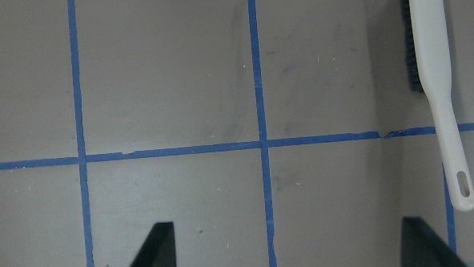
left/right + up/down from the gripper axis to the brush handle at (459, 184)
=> right: 21.2 cm, down: 7.0 cm
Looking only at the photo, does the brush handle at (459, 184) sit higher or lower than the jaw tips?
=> higher
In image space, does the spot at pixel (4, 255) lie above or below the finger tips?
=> below
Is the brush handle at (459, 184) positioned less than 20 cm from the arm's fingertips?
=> no
